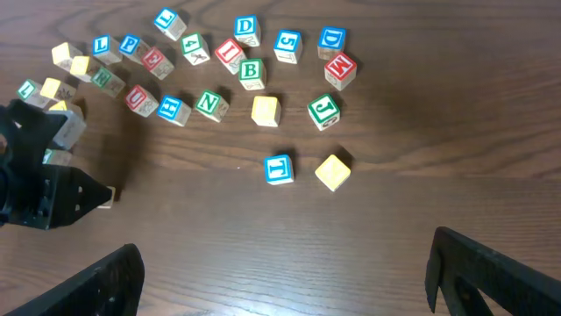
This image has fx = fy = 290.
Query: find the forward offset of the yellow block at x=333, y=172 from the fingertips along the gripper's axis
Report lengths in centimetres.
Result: Approximately 22.0 cm.
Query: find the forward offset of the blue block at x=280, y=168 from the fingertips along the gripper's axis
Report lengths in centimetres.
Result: Approximately 23.3 cm.
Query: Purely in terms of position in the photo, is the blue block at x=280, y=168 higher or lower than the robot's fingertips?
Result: Higher.
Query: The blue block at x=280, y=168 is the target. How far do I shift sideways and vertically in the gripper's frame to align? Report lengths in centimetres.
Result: 0.1 cm right and 8.4 cm down.
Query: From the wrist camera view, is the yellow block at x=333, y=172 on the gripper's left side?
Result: No
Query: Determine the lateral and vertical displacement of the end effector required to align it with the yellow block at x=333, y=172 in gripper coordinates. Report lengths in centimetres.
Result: 6.3 cm right and 8.2 cm down.
